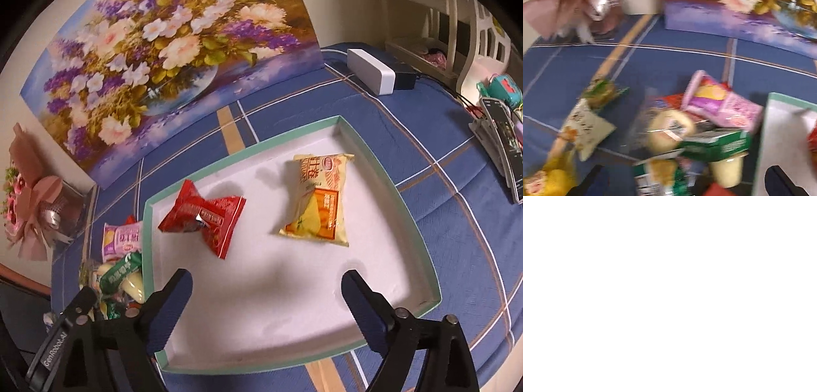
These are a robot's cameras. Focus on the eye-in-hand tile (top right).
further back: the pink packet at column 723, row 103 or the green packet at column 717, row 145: pink packet
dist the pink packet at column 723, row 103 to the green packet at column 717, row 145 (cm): 6.9
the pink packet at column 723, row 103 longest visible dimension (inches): 4.0
